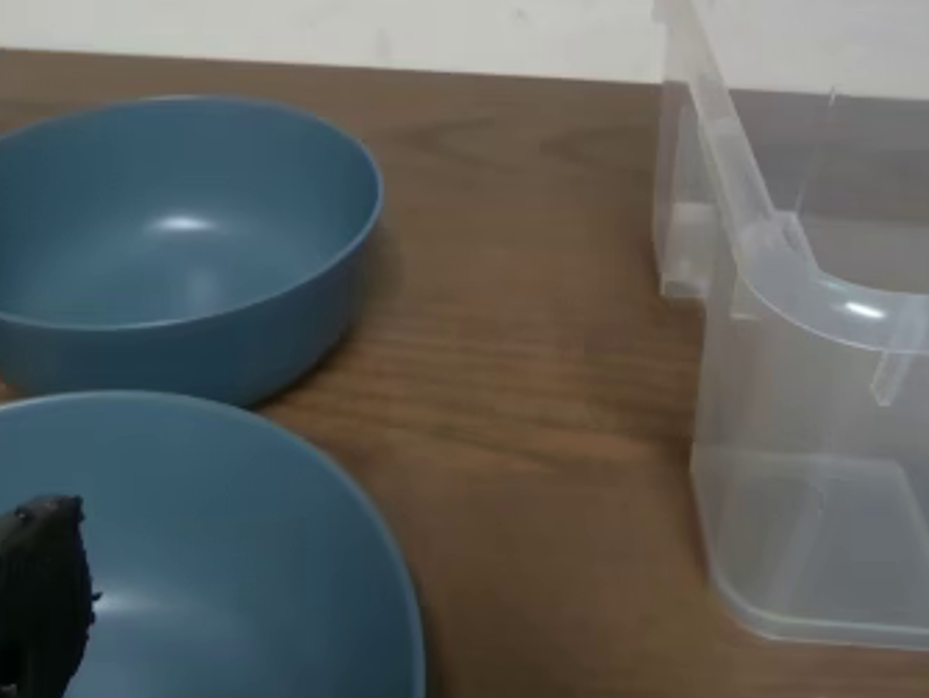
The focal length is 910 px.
(1) Need depth of the blue bowl at (140,240) from the camera. Give it in inches. Digits only.
Solution: 15.8
(2) how far sideways is the blue bowl at (140,240) from the tool tip
Give it in inches.
Solution: 6.3 left
(3) What forward advance puts the fingertips level with the container at (919,115), in inches? Digits only.
Solution: 13.7
(4) Side of the container at (919,115) with respect to the end effector: left or right?
Solution: right
